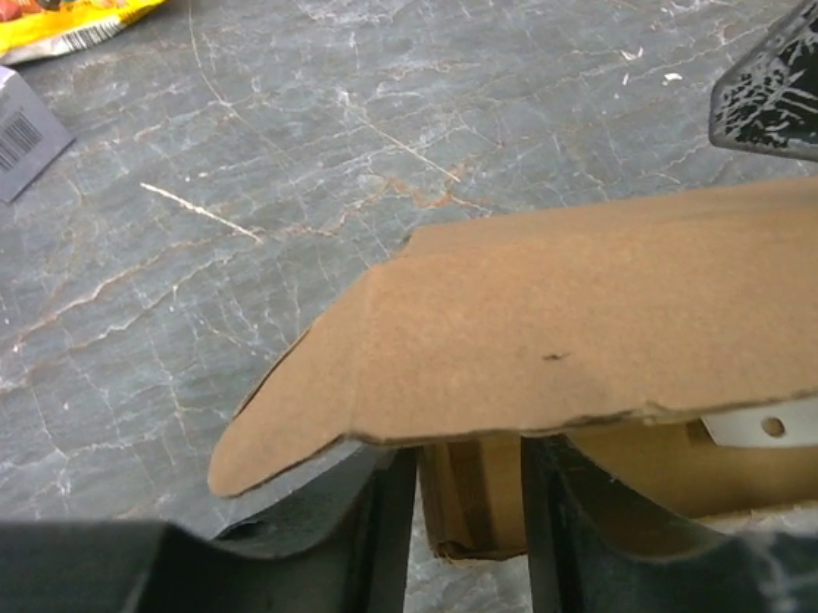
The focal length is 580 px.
Q1. Swinging the camera left or right would put the paper box located at column 31, row 135 closer to the centre of view. Which is it?
A1. left

Q2. Is less or more of the paper box located at column 31, row 135 found on the photo's left half than on its right half?
A2. more

